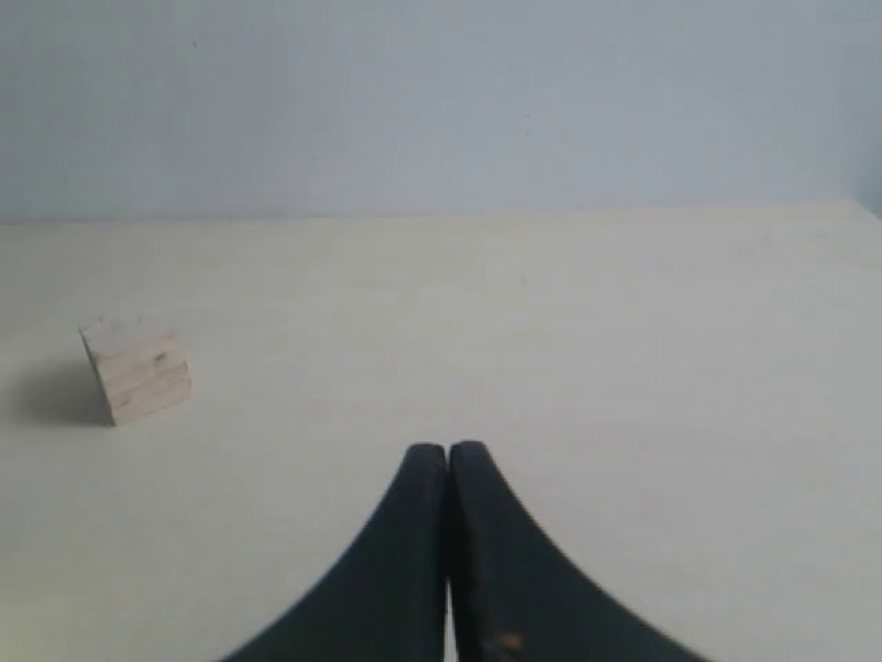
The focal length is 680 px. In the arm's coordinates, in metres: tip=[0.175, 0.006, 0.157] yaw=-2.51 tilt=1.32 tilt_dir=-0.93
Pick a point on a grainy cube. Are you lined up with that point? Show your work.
Grainy cube: at (137, 368)
Spot straight below the gripper: below the picture
Gap right in the picture: about -0.186 m
Gap up in the picture: about 0.245 m
Picture right, in the arm's axes = (cos(yaw), sin(yaw)) = (cos(-2.51), sin(-2.51)) = (-0.807, -0.590)
Picture up, in the arm's axes = (-sin(yaw), cos(yaw)) = (0.590, -0.807)
Move = gap right * picture right + gap up * picture up = -0.186 * (-0.807, -0.590) + 0.245 * (0.590, -0.807) = (0.295, -0.088) m
Goal = tip + move = (0.175, 0.006) + (0.295, -0.088) = (0.470, -0.082) m
Distance to move = sqrt(0.295^2 + (-0.088)^2) = 0.308 m
Lined up (within 0.02 m)? 0.308 >= 0.02, so no
